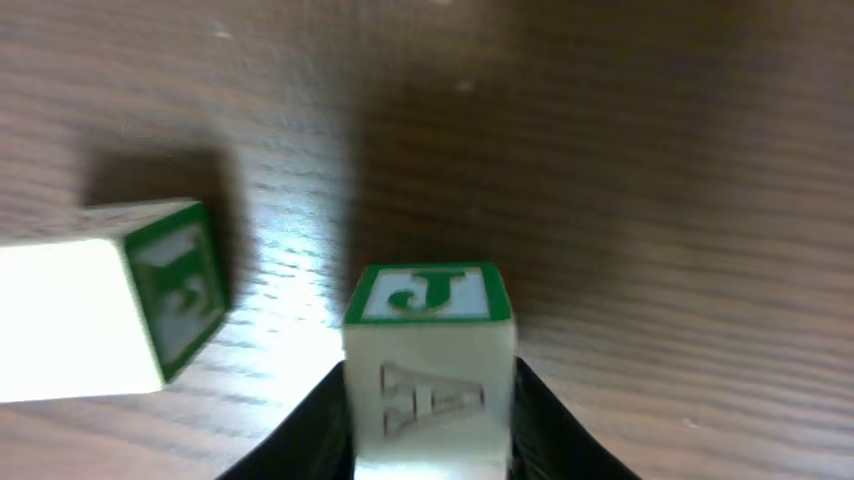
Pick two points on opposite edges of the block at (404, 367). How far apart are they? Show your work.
True span: about 3.0 cm
Opposite edges: (344, 367), (513, 367)
Span in the image = 513 - 344 = 169 px
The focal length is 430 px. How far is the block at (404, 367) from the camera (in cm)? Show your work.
Depth = focal length * true span / span in the image = 430 * 3.0 / 169 = 7.6 cm
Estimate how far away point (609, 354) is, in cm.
10.8
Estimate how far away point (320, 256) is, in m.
0.100
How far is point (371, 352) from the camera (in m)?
0.077
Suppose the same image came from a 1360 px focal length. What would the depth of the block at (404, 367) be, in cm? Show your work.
Depth = focal length * true span / span in the image = 1360 * 3.0 / 169 = 24.1 cm
